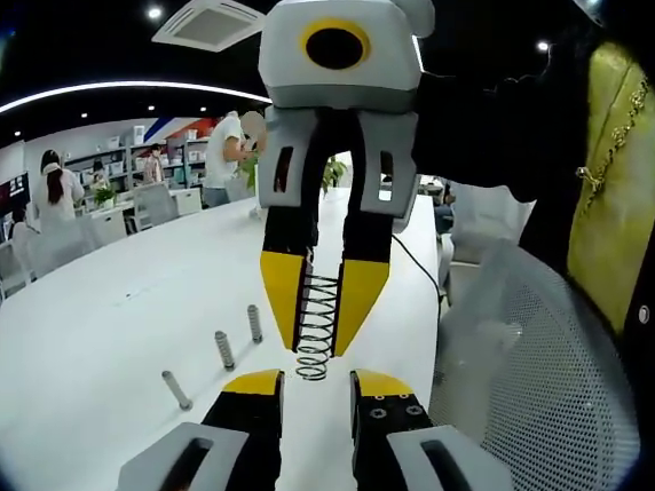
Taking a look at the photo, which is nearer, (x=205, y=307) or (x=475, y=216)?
(x=205, y=307)

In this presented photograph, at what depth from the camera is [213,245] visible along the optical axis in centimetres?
70.1

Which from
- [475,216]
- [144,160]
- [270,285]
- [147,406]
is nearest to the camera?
[270,285]

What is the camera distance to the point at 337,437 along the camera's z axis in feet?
0.587

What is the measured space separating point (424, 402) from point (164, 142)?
19.557 ft

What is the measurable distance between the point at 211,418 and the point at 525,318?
0.303m

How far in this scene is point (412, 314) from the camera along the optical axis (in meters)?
0.375

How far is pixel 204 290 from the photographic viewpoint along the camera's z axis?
440mm

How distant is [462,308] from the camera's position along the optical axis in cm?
32.1

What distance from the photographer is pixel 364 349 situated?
0.302 meters

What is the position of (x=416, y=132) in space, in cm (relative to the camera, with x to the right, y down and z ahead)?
(4.8, -6.2, 11.5)

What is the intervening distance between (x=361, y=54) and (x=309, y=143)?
0.054 metres

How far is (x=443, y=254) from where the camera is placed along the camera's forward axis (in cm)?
103.8

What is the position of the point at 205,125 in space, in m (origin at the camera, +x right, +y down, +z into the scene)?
(-2.952, -3.002, 4.885)

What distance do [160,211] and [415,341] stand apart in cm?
261.1

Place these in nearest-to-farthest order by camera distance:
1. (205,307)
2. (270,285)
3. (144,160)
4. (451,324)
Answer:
(270,285), (451,324), (205,307), (144,160)

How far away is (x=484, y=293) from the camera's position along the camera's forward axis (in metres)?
0.286

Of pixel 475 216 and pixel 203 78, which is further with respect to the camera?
pixel 203 78

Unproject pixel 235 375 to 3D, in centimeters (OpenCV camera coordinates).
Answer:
(-11.2, 15.8, 24.9)

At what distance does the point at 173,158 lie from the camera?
349.8 cm

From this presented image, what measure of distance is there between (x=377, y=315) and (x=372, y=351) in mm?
87

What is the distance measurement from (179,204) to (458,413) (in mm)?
3369

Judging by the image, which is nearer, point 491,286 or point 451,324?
point 491,286
